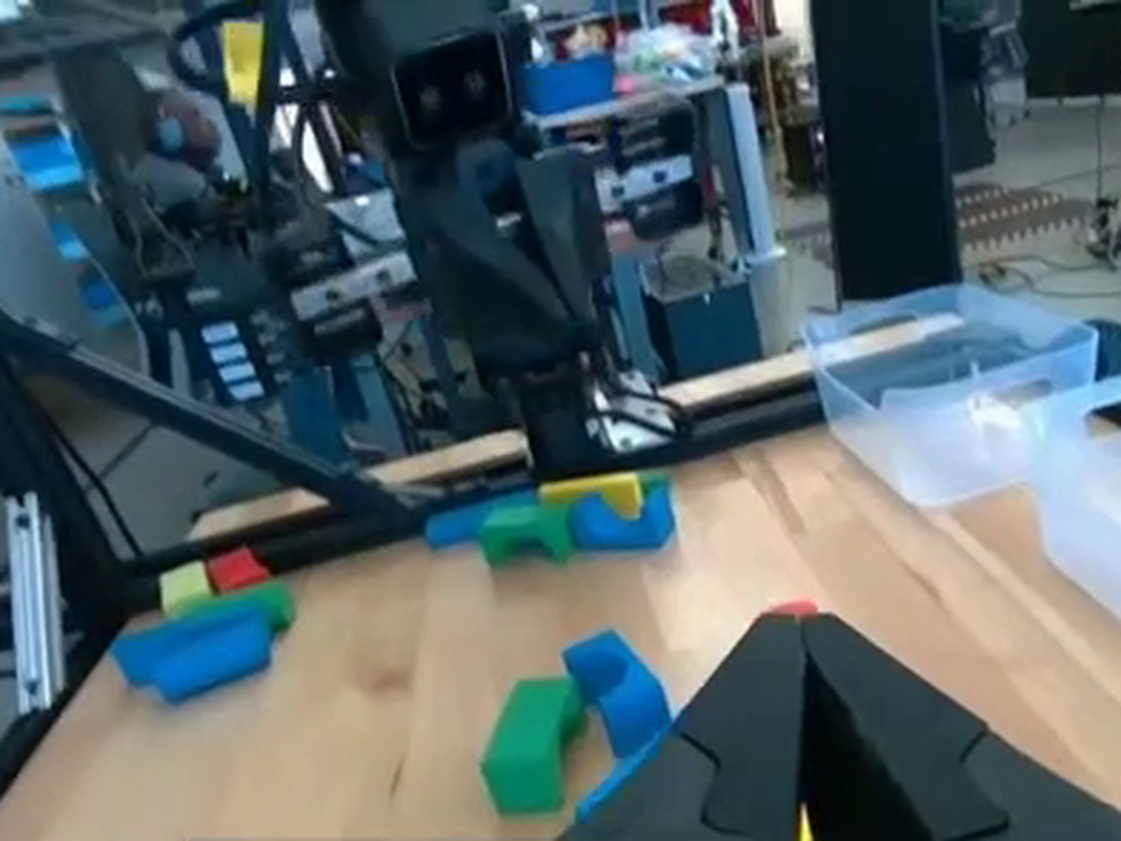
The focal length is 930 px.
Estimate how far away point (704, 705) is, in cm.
8.0
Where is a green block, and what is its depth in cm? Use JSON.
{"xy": [521, 762], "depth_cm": 39.9}
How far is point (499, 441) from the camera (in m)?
0.852
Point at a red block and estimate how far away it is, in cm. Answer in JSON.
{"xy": [235, 570], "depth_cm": 66.0}
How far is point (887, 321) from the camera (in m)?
0.754
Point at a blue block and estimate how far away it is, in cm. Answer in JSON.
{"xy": [224, 656], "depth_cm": 56.6}
